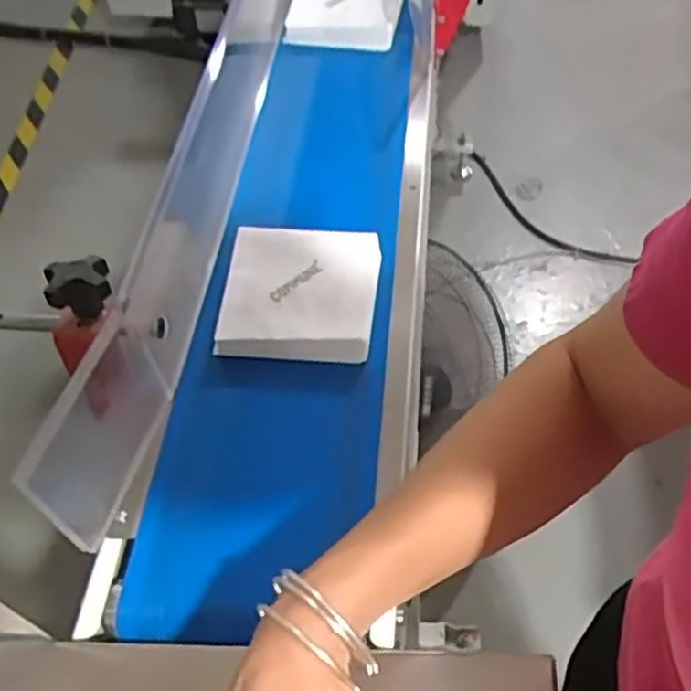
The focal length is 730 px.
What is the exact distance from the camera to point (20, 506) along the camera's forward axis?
5.312 feet

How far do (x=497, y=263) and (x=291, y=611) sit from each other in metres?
1.552

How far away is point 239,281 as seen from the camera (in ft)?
1.986

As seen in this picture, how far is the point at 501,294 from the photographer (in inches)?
68.99

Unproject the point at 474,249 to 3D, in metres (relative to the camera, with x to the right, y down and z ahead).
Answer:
(0.329, -0.240, 1.837)

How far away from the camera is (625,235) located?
186.2cm

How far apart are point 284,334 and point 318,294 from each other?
1.85 inches

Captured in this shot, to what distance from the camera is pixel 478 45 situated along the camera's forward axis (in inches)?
99.27

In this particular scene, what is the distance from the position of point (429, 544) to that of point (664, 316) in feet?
0.503

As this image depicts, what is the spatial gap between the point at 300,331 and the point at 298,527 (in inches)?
5.94

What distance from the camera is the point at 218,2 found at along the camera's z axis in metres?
1.089

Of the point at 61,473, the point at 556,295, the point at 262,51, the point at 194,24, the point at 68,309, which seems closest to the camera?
the point at 61,473

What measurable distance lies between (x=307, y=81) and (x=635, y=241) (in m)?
1.328

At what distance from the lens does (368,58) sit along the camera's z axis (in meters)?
0.848

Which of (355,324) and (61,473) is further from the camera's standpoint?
(355,324)

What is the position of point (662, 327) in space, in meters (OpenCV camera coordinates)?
(0.138, -0.008, 0.306)

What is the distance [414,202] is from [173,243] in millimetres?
226

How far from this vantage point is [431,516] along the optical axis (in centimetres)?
34.9

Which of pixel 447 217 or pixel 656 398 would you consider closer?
pixel 656 398

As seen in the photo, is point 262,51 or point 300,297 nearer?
point 300,297

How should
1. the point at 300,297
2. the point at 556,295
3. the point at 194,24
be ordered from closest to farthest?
the point at 300,297
the point at 194,24
the point at 556,295

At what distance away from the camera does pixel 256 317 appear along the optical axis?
58.5 cm

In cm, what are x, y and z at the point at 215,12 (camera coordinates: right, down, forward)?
(-17.7, -46.6, 110.0)
